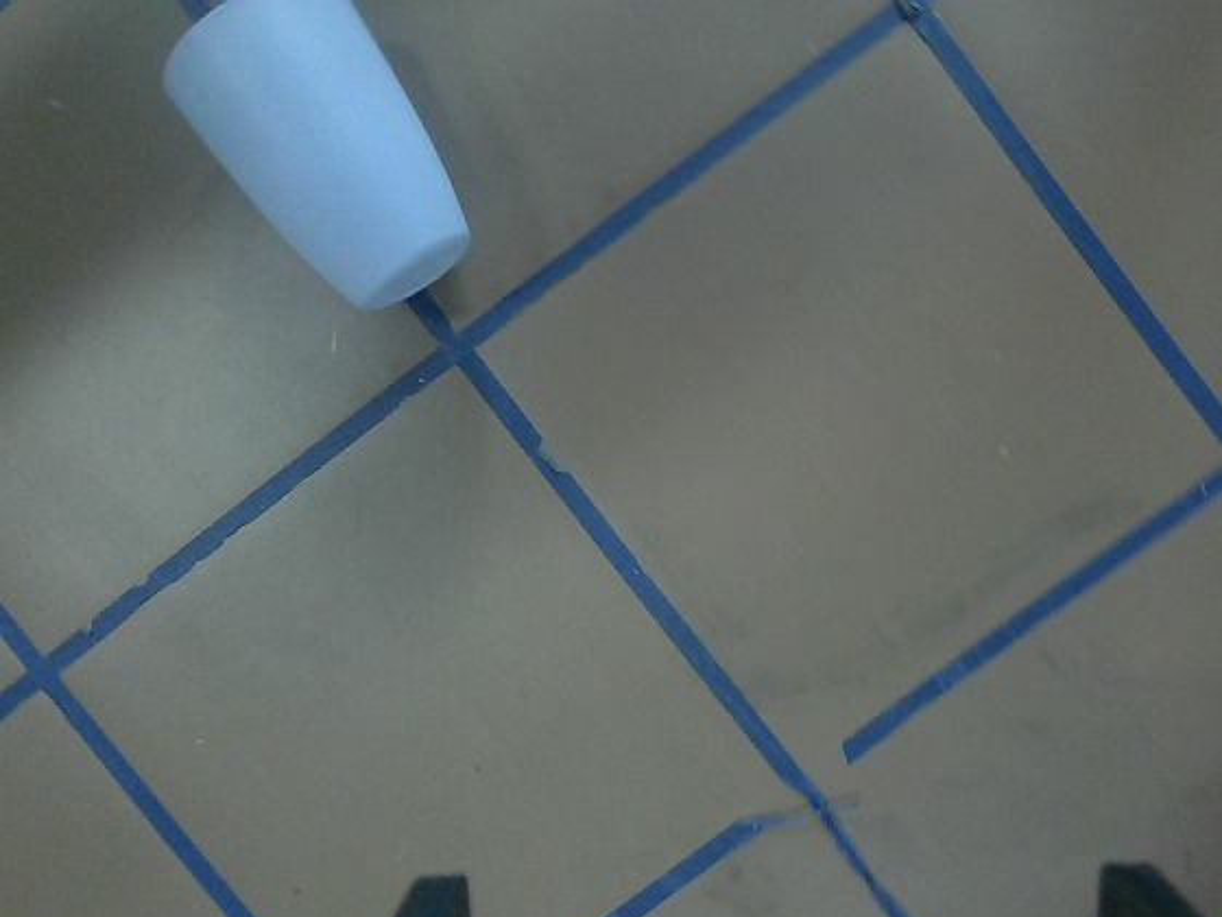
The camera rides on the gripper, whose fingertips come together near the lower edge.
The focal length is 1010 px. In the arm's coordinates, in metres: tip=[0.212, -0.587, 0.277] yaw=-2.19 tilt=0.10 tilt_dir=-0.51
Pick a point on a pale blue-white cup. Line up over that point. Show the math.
Pale blue-white cup: pixel (289, 88)
Going straight down, the gripper lands at: (744, 655)
Error right in the picture ≈ -0.158 m
Error up in the picture ≈ 0.217 m
Picture right, in the arm's axes = (cos(yaw), sin(yaw)) = (cos(-2.19), sin(-2.19)) = (-0.580, -0.814)
Picture up, in the arm's axes = (-sin(yaw), cos(yaw)) = (0.814, -0.580)
Move = error right × picture right + error up × picture up = -0.158 × (-0.580, -0.814) + 0.217 × (0.814, -0.580) = (0.268, 0.003) m
New position = tip + move = (0.212, -0.587) + (0.268, 0.003) = (0.480, -0.584) m
Distance to move = √(0.268² + 0.003²) = 0.268 m
Lined up before moving (within 0.02 m)? 0.268 ≥ 0.02, so no
